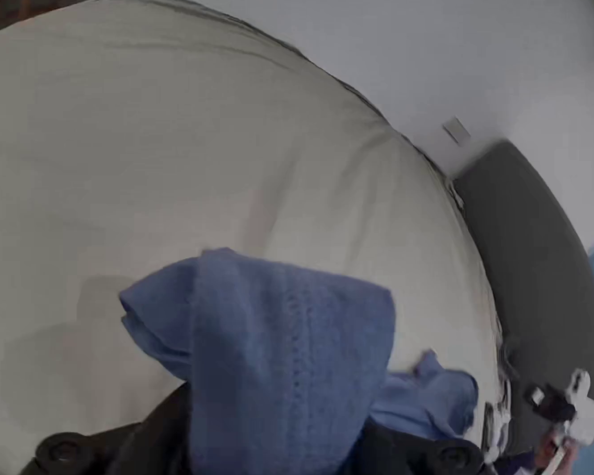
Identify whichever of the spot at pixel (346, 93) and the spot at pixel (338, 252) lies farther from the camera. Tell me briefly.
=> The spot at pixel (346, 93), it's more distant.
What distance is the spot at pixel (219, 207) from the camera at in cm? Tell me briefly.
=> The spot at pixel (219, 207) sits about 29.6 cm away.
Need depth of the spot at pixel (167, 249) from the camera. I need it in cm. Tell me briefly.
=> The spot at pixel (167, 249) sits about 23.0 cm away.
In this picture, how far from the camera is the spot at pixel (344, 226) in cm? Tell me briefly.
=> It's 43.4 cm away.
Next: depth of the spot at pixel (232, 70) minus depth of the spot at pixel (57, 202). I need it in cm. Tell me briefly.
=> The gap is 34.5 cm.
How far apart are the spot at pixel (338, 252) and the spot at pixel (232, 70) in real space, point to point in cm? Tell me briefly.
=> Straight line: 49.8 cm.
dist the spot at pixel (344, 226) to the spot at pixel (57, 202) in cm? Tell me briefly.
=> 41.1 cm
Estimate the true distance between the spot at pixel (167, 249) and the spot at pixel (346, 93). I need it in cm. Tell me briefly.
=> My estimate is 111.7 cm.
